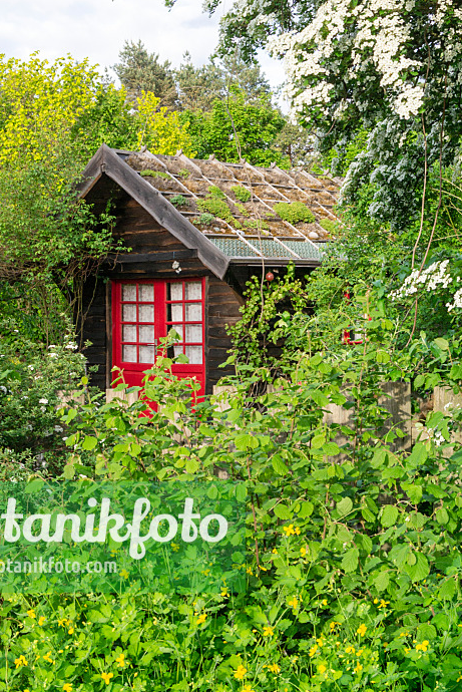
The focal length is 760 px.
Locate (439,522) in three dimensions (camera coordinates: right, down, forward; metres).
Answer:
(0.70, 0.59, 2.63)

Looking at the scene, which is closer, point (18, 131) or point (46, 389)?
point (46, 389)

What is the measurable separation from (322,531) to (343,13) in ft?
12.0

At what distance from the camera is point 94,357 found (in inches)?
432

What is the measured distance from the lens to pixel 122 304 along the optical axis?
1066cm

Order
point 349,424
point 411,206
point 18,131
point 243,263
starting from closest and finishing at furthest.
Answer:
point 349,424 < point 411,206 < point 243,263 < point 18,131

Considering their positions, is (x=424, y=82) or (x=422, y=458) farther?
(x=424, y=82)

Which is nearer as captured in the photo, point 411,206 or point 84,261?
point 411,206

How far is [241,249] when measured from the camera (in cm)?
829

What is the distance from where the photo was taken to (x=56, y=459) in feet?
12.8

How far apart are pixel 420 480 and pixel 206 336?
21.4 ft

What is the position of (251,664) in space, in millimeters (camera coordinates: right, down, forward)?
(61, 1007, 2444)

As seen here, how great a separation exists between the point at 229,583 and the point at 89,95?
61.9 ft

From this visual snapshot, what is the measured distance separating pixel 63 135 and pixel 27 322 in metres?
6.43

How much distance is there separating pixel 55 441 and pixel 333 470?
1.89 m

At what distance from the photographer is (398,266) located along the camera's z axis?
6724 millimetres

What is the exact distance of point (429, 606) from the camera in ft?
8.42

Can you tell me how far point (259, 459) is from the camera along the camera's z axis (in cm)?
296

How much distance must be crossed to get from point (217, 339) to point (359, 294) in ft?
11.2

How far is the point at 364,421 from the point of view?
3373 millimetres

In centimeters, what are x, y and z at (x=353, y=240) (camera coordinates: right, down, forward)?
(124, -108, 776)

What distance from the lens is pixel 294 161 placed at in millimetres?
38168

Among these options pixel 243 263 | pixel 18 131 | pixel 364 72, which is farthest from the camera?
pixel 18 131
